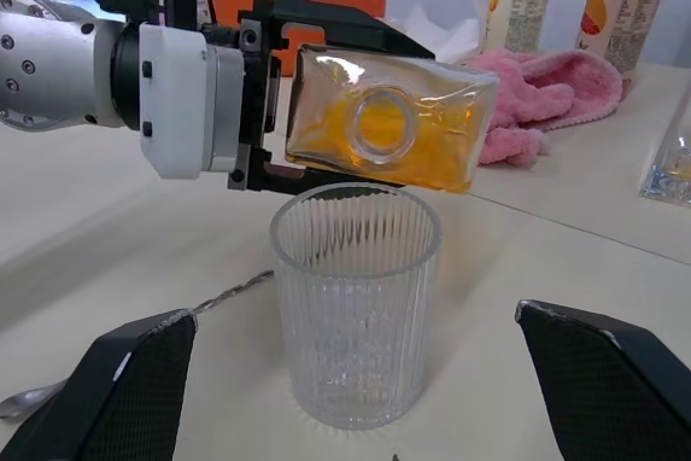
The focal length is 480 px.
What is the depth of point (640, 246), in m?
0.314
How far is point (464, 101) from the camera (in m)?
0.186
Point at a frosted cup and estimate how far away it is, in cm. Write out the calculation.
Position in the image: (356, 246)
Edge pixels: (350, 184), (379, 425)
Span in pixels = sqrt((379 - 350)^2 + (425 - 184)^2) = 243 px
Physical span ≈ 11.1 cm
Distance = focal length * physical span / span in pixels = 480 * 11.1 / 243 = 21.9 cm
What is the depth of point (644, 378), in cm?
6.6
